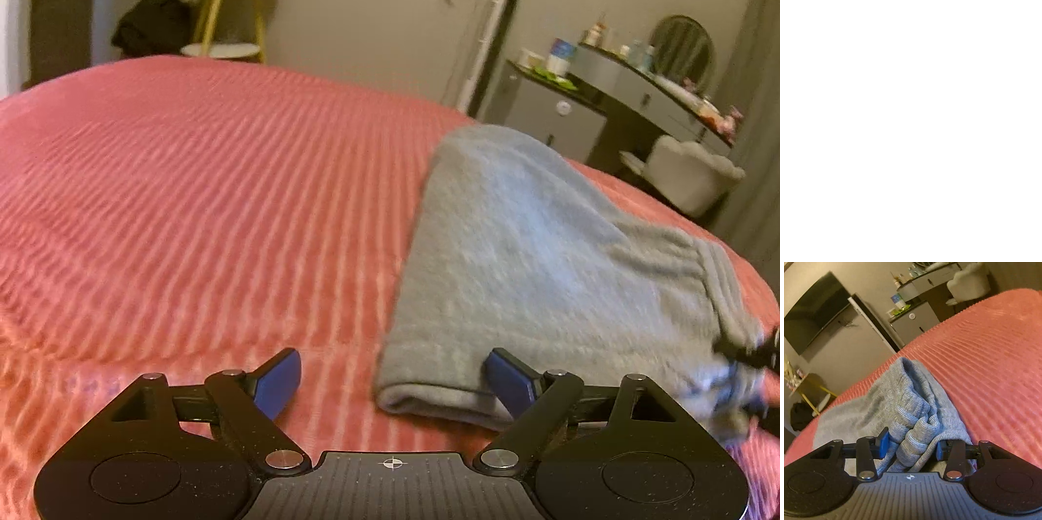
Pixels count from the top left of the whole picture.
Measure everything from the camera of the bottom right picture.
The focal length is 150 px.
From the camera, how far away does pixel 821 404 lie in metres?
1.709

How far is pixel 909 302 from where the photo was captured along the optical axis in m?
1.368

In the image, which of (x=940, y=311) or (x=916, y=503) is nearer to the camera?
(x=916, y=503)

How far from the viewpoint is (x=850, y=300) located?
120.2 cm

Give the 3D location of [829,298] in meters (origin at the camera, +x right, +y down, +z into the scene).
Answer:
(-0.955, -1.087, 1.293)

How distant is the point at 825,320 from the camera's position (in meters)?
1.409

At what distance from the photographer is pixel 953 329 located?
16.77 inches

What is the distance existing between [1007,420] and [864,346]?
1.868 metres

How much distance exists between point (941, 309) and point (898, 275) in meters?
0.670

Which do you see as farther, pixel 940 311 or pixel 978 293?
pixel 940 311

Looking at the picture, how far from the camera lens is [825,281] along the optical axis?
45.92 inches

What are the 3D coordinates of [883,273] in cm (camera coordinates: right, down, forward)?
(-32.1, -133.8, 128.7)

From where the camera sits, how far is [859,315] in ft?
5.118

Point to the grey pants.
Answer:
[909,404]

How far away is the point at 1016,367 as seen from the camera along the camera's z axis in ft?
0.687

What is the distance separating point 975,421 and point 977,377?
8.8 centimetres

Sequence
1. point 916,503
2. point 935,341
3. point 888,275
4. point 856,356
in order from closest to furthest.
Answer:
point 916,503, point 935,341, point 888,275, point 856,356

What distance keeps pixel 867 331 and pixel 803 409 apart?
4.611ft
